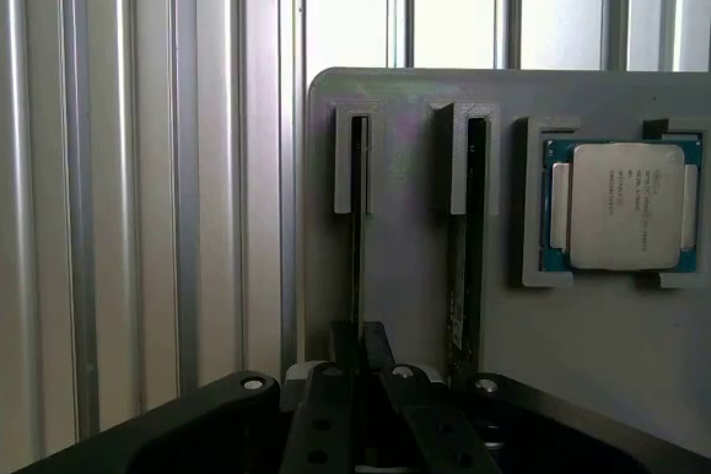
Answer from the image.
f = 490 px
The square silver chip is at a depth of 16 cm.
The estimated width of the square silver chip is 4 cm.
